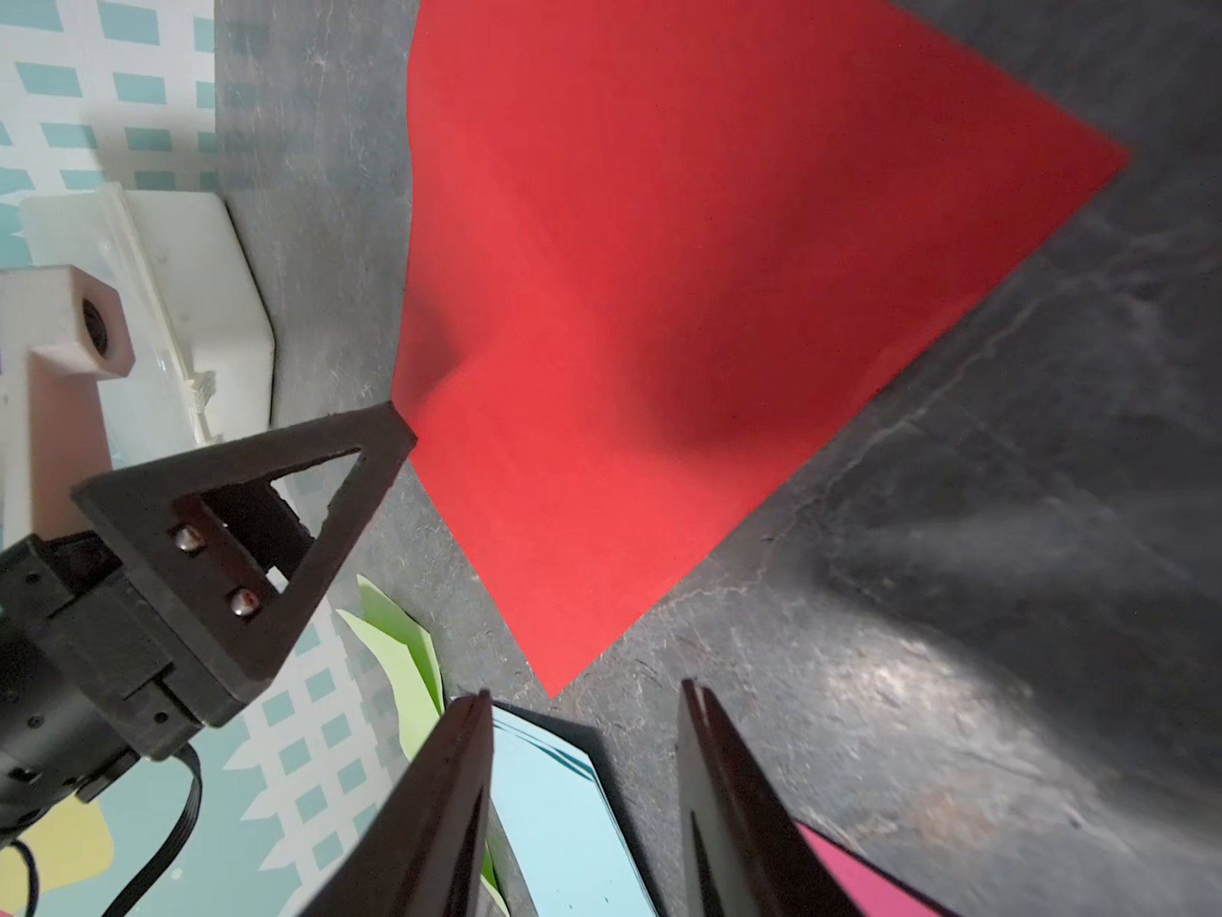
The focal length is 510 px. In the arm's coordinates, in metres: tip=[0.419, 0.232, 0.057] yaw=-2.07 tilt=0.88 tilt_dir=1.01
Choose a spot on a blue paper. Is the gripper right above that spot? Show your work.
Blue paper: pixel (560, 826)
Where the gripper would land: (724, 623)
Error right in the image ~ -0.067 m
Error up in the image ~ -0.156 m
Image right, in the arm's axes = (cos(yaw), sin(yaw)) = (cos(-2.07), sin(-2.07)) = (-0.479, -0.878)
Image up, in the arm's axes = (-sin(yaw), cos(yaw)) = (0.878, -0.479)
Move = error right * image right + error up * image up = -0.067 * (-0.479, -0.878) + (-0.156) * (0.878, -0.479) = (-0.105, 0.134) m
New position = tip + move = (0.419, 0.232) + (-0.105, 0.134) = (0.314, 0.366) m
Distance to move = sqrt((-0.105)**2 + 0.134**2) = 0.170 m
Lined up (within 0.02 m)? 0.170 >= 0.02, so no
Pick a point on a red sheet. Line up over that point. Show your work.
Red sheet: pixel (728, 196)
Where the gripper would land: (724, 623)
Error right in the image ~ -0.010 m
Error up in the image ~ 0.086 m
Image right, in the arm's axes = (cos(yaw), sin(yaw)) = (cos(-2.07), sin(-2.07)) = (-0.479, -0.878)
Image up, in the arm's axes = (-sin(yaw), cos(yaw)) = (0.878, -0.479)
Move = error right * image right + error up * image up = -0.010 * (-0.479, -0.878) + 0.086 * (0.878, -0.479) = (0.080, -0.032) m
New position = tip + move = (0.419, 0.232) + (0.080, -0.032) = (0.499, 0.200) m
Distance to move = sqrt(0.080**2 + (-0.032)**2) = 0.086 m
Lined up to begin with (within 0.02 m)? 0.086 >= 0.02, so no
